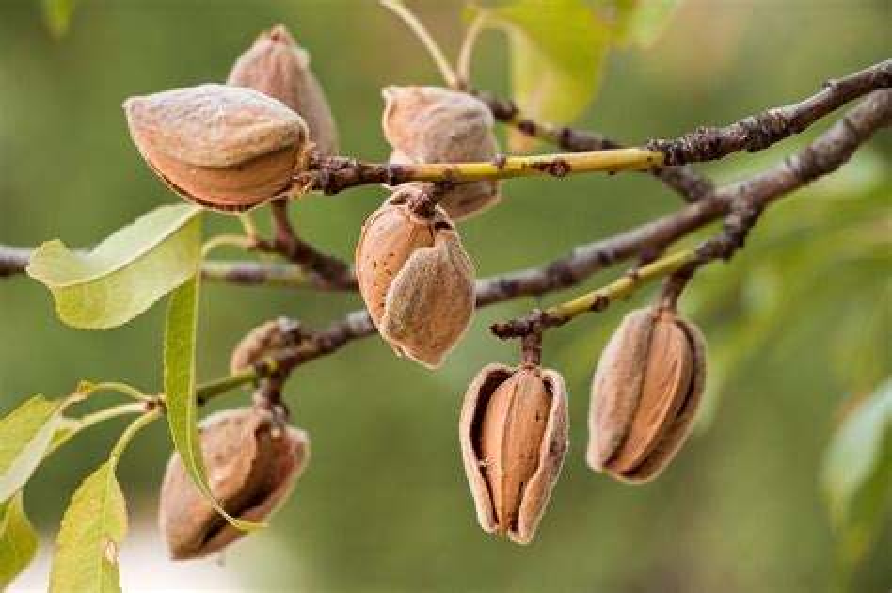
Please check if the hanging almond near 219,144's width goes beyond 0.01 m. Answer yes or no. Yes.
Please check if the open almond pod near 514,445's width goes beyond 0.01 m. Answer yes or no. Yes.
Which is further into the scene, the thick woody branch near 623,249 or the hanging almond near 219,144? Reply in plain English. That's the thick woody branch.
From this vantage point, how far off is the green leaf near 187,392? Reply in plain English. Maybe 0.471 m.
